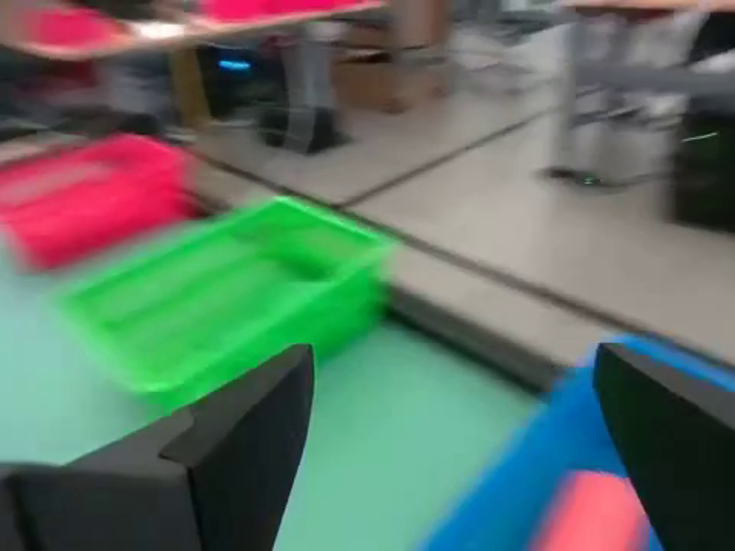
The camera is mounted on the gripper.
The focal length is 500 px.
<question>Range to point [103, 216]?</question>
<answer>It's 41cm away.</answer>
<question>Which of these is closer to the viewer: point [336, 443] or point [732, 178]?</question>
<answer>Should be point [336, 443].</answer>
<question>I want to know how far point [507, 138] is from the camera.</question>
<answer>I'd say 303cm.</answer>
